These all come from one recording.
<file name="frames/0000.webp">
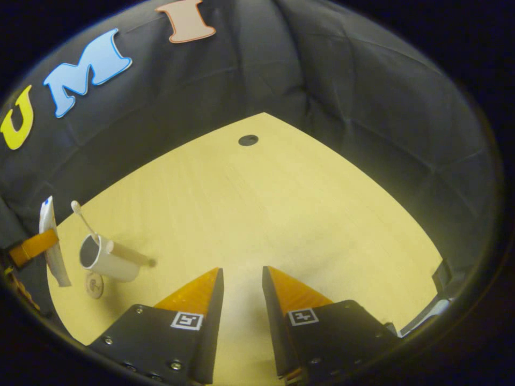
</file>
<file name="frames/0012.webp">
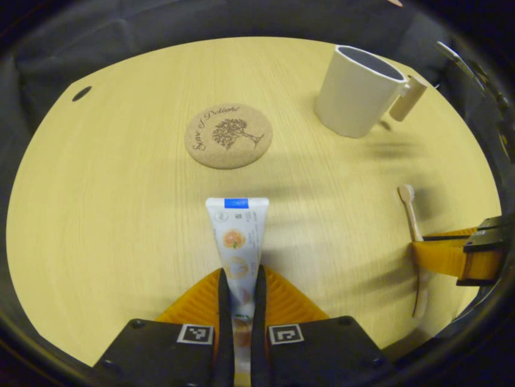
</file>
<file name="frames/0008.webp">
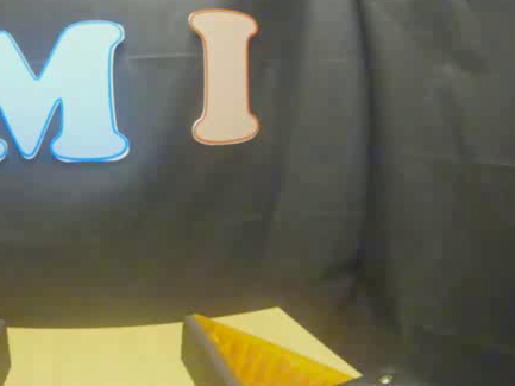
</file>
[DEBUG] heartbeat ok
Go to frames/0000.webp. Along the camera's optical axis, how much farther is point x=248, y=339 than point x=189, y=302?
9.0 cm
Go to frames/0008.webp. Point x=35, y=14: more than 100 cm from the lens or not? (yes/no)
no
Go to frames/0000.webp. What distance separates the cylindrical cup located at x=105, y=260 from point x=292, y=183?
38.6 cm
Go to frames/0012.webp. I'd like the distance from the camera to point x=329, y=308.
14.0 cm
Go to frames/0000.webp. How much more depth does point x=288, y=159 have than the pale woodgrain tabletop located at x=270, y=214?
9.4 cm
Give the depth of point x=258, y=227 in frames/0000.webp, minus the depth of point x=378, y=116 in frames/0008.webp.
-61.7 cm
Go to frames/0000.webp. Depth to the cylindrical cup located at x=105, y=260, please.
18.3 cm
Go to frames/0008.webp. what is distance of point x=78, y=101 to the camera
66.3 cm
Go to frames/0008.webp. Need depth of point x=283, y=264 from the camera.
90.6 cm
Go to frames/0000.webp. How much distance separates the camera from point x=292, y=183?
35.5 cm
